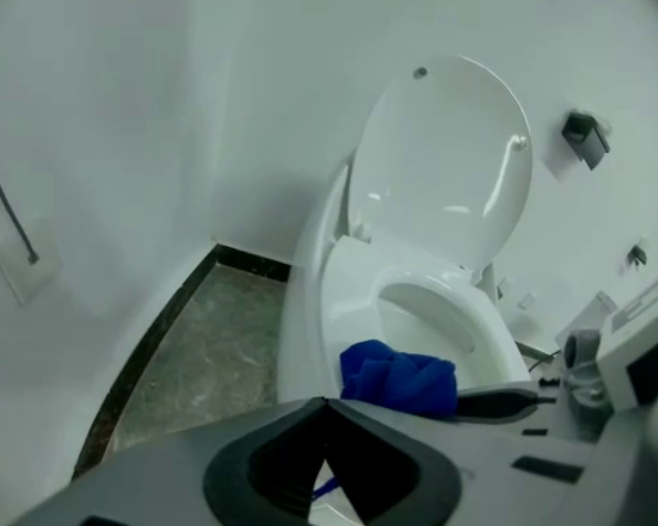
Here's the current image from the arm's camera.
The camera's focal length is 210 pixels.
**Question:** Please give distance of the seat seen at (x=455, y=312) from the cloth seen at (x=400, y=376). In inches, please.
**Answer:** 12.4 in

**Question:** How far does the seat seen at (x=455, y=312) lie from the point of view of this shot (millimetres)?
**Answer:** 355 mm

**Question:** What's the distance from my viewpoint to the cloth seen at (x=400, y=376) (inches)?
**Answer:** 4.3 in

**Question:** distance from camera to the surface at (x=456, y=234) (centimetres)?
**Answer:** 39.3 cm

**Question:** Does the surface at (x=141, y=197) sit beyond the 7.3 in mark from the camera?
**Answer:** Yes

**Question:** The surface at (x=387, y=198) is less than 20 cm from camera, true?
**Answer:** No

